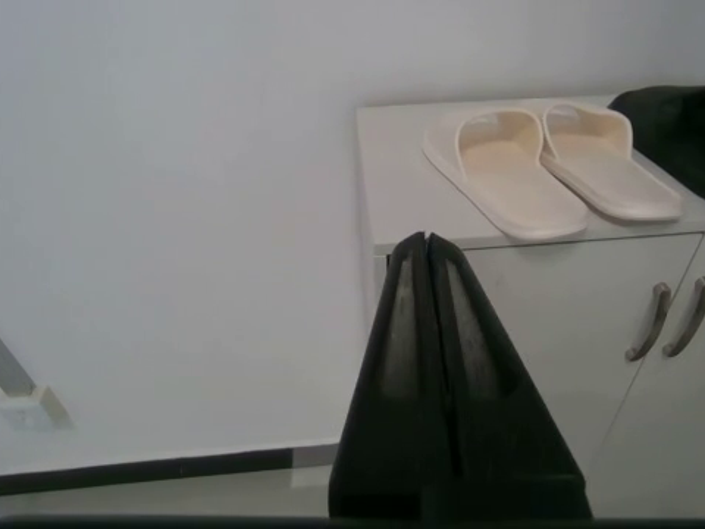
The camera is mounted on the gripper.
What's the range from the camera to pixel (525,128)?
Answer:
364 millimeters
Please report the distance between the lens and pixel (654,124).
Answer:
393 millimeters
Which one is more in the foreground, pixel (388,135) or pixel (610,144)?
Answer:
pixel (610,144)
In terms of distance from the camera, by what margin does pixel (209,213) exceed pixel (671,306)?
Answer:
214 millimeters
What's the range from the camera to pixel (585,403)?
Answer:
433 millimeters
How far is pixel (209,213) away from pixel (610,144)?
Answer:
427 millimeters
